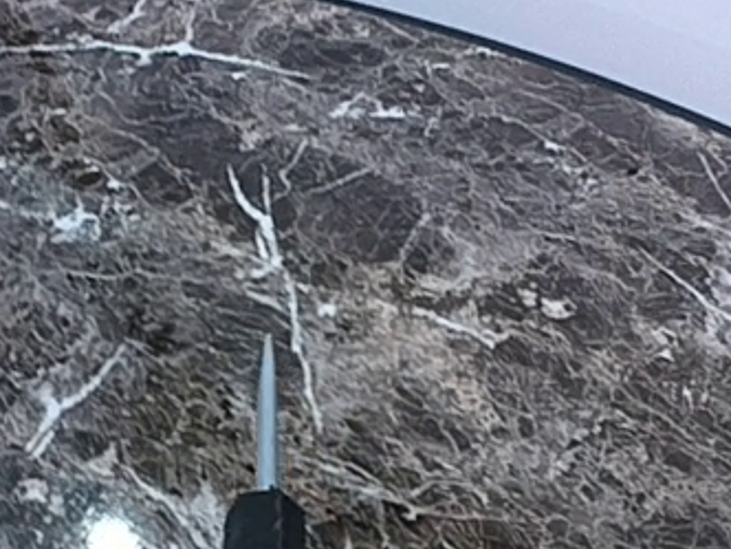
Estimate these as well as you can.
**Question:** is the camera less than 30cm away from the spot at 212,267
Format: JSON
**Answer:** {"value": false}

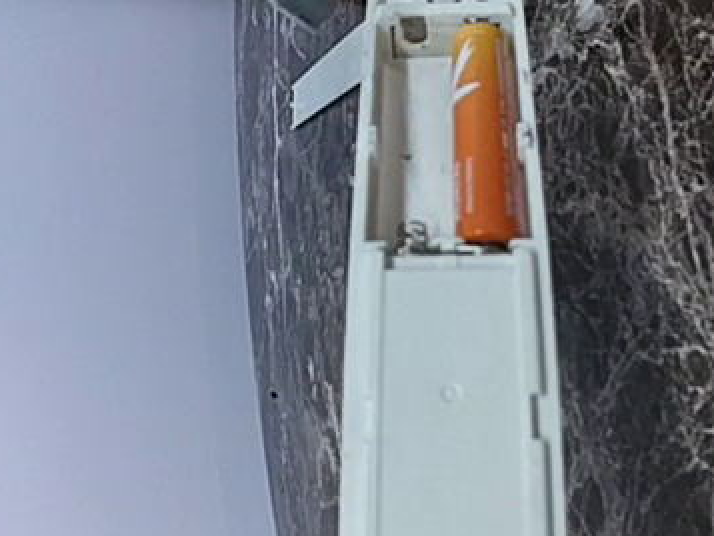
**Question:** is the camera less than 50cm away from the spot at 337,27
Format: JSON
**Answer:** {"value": true}

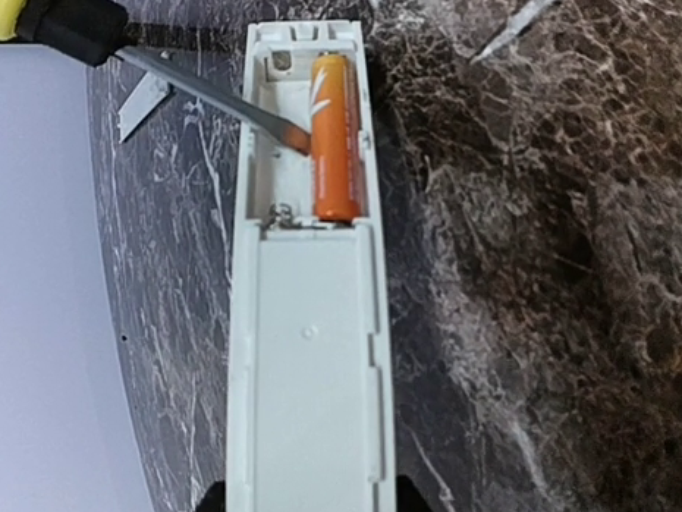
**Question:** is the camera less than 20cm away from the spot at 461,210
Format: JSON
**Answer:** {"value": true}

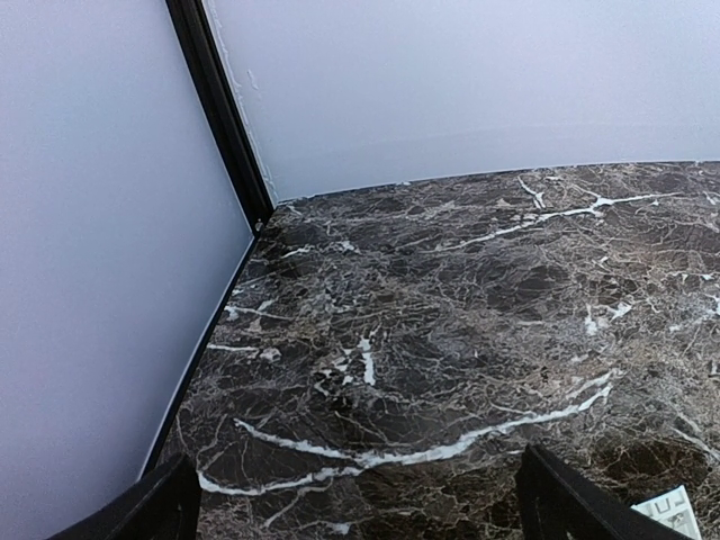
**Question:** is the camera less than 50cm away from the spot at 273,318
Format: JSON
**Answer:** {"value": true}

